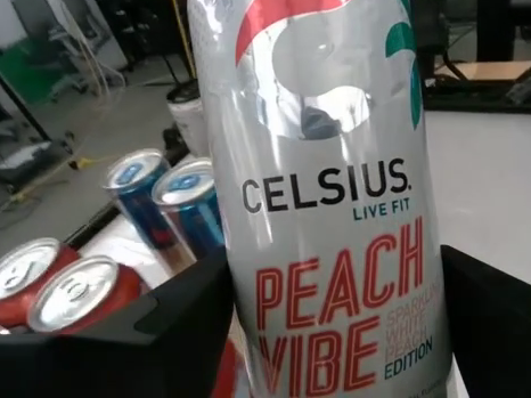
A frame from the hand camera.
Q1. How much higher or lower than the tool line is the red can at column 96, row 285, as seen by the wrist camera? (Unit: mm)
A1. Down by 70 mm.

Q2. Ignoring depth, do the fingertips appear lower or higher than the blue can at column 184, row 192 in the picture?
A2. Lower.

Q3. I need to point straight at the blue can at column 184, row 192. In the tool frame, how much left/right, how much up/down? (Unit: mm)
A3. Left by 86 mm; down by 28 mm.

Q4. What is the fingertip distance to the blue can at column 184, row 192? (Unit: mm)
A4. ~168 mm.

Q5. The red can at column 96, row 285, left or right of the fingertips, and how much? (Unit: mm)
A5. Left by 128 mm.

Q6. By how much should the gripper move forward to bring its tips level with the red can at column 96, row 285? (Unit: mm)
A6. ~91 mm.

